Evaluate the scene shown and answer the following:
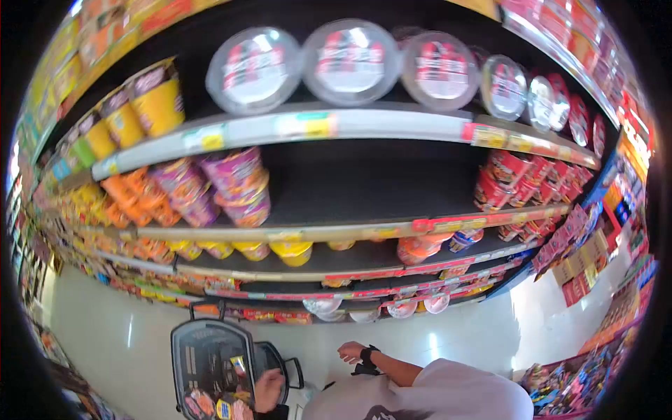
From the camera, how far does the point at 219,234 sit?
48.9 centimetres

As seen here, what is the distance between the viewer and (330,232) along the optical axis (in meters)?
0.488

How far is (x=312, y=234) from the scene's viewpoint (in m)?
0.492

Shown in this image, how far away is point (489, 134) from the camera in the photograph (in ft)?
0.999

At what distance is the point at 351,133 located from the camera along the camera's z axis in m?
0.299

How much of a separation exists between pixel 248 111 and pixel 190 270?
854mm

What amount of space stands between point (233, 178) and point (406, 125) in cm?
31.2

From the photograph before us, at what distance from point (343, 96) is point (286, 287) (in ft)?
2.750

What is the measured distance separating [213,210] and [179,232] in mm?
140

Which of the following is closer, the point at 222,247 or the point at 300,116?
the point at 300,116

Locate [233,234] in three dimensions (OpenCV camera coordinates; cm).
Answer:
(-25.5, 7.2, 49.4)

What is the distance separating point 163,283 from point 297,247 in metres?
0.914

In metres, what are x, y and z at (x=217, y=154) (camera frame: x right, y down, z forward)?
(-0.210, -0.092, 0.335)

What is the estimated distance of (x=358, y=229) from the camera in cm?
49.2

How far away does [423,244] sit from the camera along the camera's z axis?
1.976ft

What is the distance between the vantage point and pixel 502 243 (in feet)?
2.449

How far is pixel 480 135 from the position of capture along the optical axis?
0.991 feet

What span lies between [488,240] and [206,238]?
3.514ft

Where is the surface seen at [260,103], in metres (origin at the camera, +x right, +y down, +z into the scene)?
(-0.113, -0.156, 0.286)
